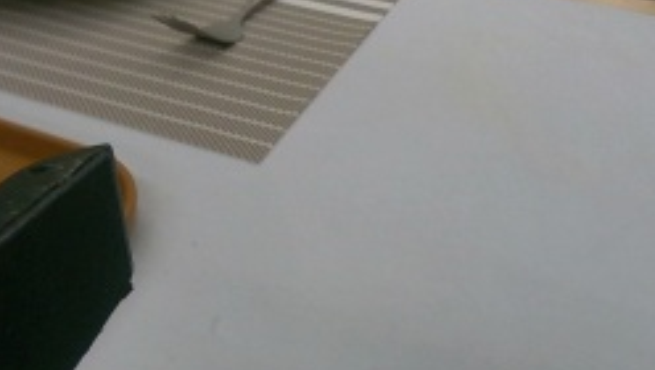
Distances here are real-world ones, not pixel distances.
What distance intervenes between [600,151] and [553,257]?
3.03 inches

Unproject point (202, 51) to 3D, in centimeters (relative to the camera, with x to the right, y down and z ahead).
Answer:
(-6.4, -6.9, 30.0)

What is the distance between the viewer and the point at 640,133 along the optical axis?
25.9 cm

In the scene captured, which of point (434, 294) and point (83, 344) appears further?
point (434, 294)

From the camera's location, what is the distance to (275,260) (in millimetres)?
191

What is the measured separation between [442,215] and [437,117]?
67 mm

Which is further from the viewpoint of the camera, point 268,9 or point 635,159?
point 268,9

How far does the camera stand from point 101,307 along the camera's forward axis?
0.272 feet

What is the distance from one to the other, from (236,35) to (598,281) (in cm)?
21.9

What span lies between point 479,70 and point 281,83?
10.6 centimetres

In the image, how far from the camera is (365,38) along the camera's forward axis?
1.064 feet

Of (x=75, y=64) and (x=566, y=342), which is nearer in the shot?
(x=566, y=342)

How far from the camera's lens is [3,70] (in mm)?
278

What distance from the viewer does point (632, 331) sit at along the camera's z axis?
171mm

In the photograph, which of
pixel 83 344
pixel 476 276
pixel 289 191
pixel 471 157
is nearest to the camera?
pixel 83 344

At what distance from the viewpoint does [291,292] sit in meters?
0.18

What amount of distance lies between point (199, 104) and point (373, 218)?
10.3 cm

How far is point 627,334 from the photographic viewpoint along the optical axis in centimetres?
17.0

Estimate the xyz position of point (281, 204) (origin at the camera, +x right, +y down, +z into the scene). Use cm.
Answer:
(-1.6, 0.7, 21.2)

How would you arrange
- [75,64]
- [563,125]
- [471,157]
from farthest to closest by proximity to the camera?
[75,64] → [563,125] → [471,157]

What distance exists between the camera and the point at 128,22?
0.32 m

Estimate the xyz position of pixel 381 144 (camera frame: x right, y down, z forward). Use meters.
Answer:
(0.024, -0.018, 0.244)

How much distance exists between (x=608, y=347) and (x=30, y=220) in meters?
0.16
